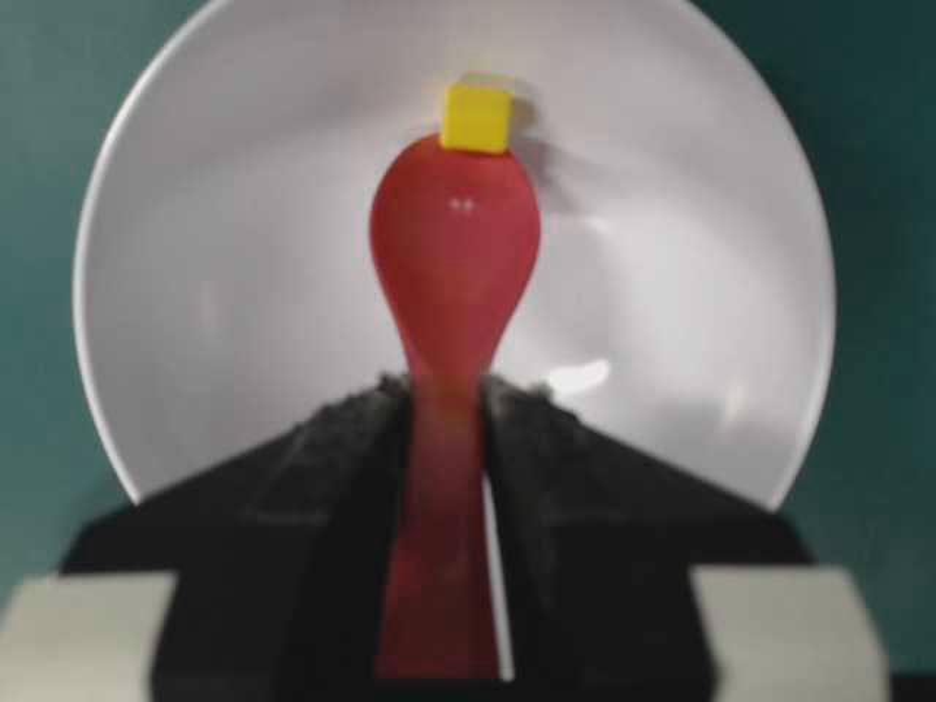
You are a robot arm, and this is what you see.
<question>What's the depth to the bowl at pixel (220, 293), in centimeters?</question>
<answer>23.1 cm</answer>
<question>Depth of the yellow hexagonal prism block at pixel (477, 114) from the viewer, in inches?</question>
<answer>7.6 in</answer>
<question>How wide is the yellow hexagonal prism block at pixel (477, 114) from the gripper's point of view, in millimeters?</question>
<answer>13 mm</answer>
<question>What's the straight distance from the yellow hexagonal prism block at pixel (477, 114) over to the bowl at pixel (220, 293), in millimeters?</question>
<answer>79 mm</answer>
